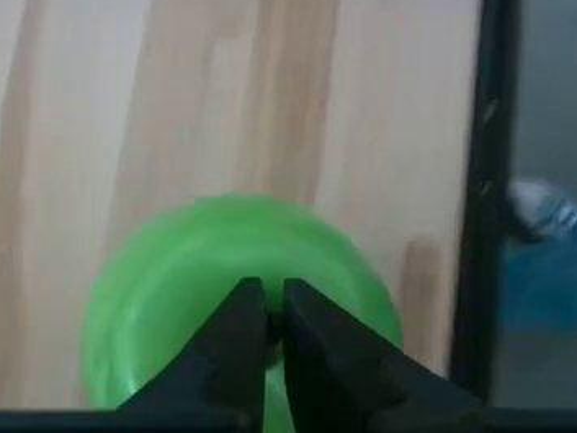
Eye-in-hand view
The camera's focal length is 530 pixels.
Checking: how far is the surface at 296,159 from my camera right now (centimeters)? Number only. 25.3
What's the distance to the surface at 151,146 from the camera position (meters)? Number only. 0.233
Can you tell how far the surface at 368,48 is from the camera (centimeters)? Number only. 26.4
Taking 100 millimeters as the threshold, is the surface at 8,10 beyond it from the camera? Yep
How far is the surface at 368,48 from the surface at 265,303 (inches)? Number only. 7.8
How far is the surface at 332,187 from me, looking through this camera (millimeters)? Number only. 257
